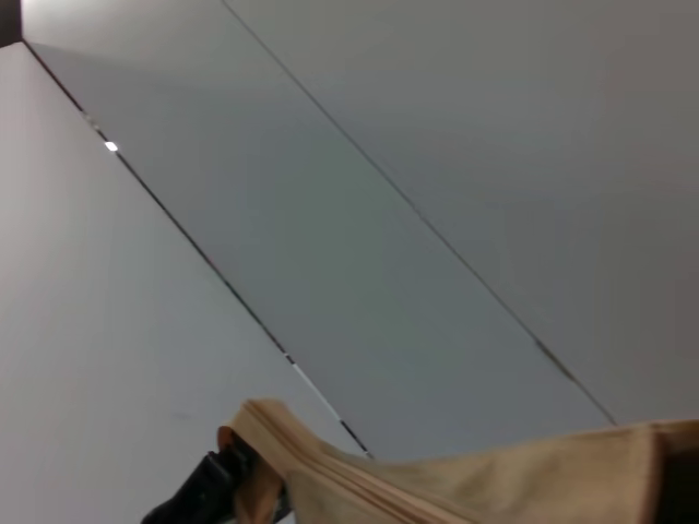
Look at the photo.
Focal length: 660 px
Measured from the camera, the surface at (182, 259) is 101.8 cm away.
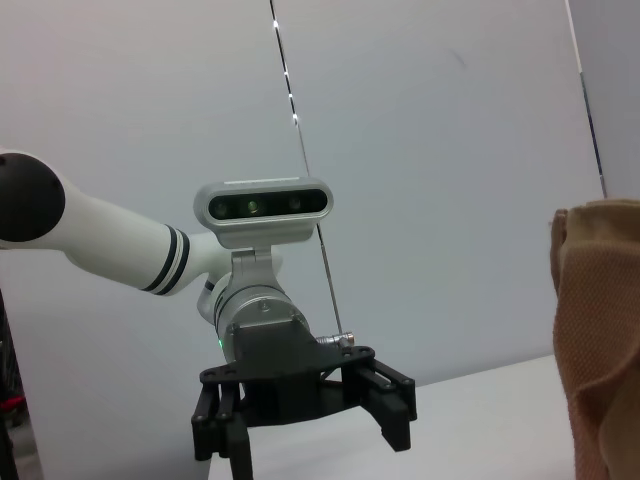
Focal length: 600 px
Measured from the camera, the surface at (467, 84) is 85.5 cm away.
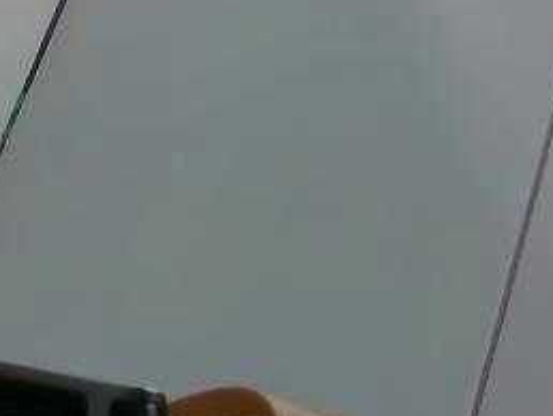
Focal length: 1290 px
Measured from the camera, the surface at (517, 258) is 62.2 cm away.
